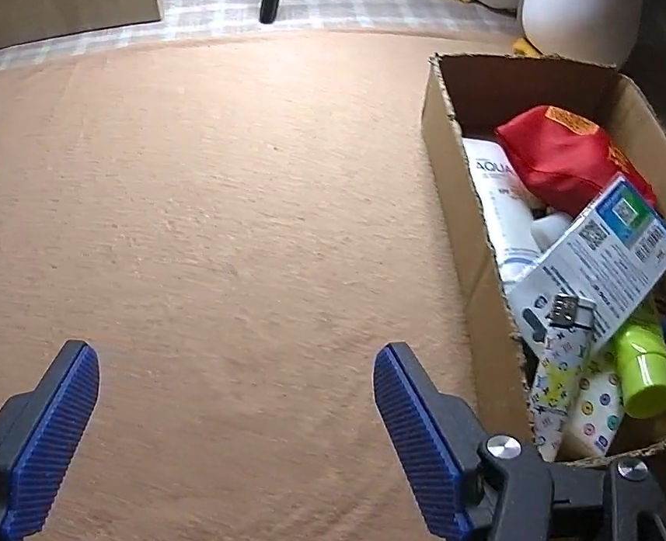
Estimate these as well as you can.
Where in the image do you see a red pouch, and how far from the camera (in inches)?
x=563, y=155, 10.2 in
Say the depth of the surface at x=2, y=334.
Its depth is about 9.7 in.
